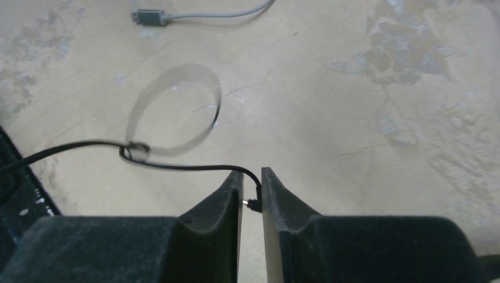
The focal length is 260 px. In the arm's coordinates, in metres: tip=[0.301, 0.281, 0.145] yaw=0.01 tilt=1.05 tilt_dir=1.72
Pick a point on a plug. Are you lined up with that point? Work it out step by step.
Plug: pixel (144, 17)
Spot straight below the gripper: (280, 176)
Gap right in the image ≈ -0.169 m
Gap up in the image ≈ 0.202 m
Image right, in the arm's axes = (cos(yaw), sin(yaw)) = (cos(0.01), sin(0.01)) = (1.000, 0.010)
Image up, in the arm's axes = (-sin(yaw), cos(yaw)) = (-0.010, 1.000)
Move = gap right × image right + gap up × image up = -0.169 × (1.000, 0.010) + 0.202 × (-0.010, 1.000) = (-0.171, 0.200) m
Target = tip + move = (0.301, 0.281) + (-0.171, 0.200) = (0.130, 0.481) m
Length of the move = √((-0.171)² + 0.200²) = 0.263 m
Lined up (within 0.02 m)? 0.263 ≥ 0.02, so no
